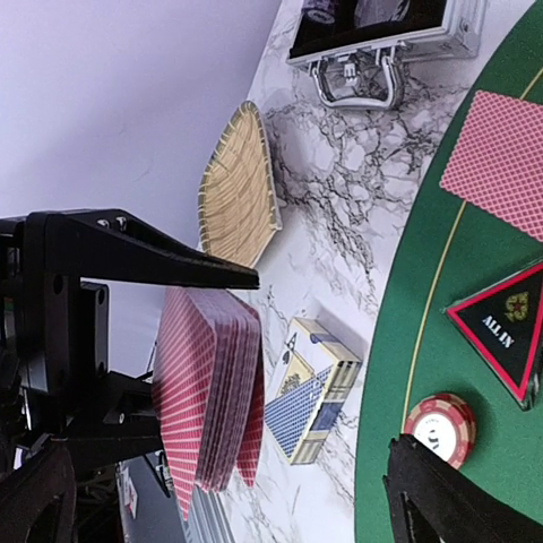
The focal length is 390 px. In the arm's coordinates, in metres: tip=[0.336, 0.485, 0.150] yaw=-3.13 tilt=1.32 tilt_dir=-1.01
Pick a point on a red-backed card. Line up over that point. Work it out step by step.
Red-backed card: pixel (525, 158)
Going straight down, the gripper lands at: (232, 466)
Offset right in the picture ≈ 0.068 m
Offset up in the picture ≈ 0.116 m
Picture right, in the arm's axes = (cos(yaw), sin(yaw)) = (cos(-3.13), sin(-3.13)) = (-1.000, -0.012)
Picture up, in the arm's axes = (-sin(yaw), cos(yaw)) = (0.012, -1.000)
Move = offset right × picture right + offset up × picture up = 0.068 × (-1.000, -0.012) + 0.116 × (0.012, -1.000) = (-0.067, -0.117) m
Target = tip + move = (0.336, 0.485) + (-0.067, -0.117) = (0.269, 0.368) m
Distance to move = √((-0.067)² + (-0.117)²) = 0.135 m
Lined up already (within 0.02 m)? 0.135 ≥ 0.02, so no
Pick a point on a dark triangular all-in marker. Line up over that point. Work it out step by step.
Dark triangular all-in marker: pixel (505, 321)
Going straight down, the gripper lands at: (232, 466)
Offset right in the picture ≈ 0.028 m
Offset up in the picture ≈ 0.047 m
Picture right, in the arm's axes = (cos(yaw), sin(yaw)) = (cos(-3.13), sin(-3.13)) = (-1.000, -0.012)
Picture up, in the arm's axes = (-sin(yaw), cos(yaw)) = (0.012, -1.000)
Move = offset right × picture right + offset up × picture up = 0.028 × (-1.000, -0.012) + 0.047 × (0.012, -1.000) = (-0.027, -0.047) m
Target = tip + move = (0.336, 0.485) + (-0.027, -0.047) = (0.309, 0.438) m
Distance to move = √((-0.027)² + (-0.047)²) = 0.054 m
Lined up already (within 0.02 m)? 0.054 ≥ 0.02, so no
